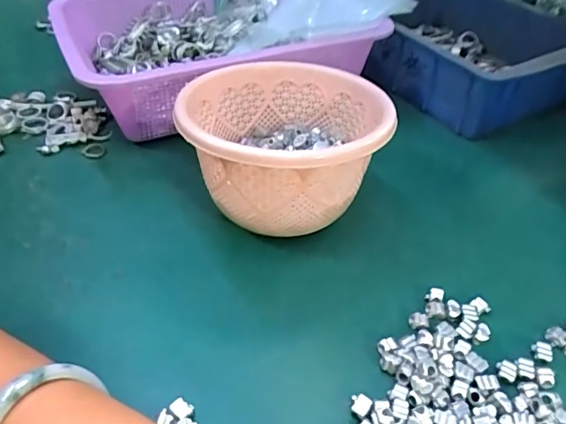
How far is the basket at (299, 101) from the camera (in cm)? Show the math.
Endpoints: (173, 120), (398, 120)
Actual size ≈ 16.8 cm
Apparent size = 398 - 173 = 225 px
Focal length ≈ 490 px
Depth = focal length · actual size / apparent size = 490 · 16.8 / 225 = 36.6 cm
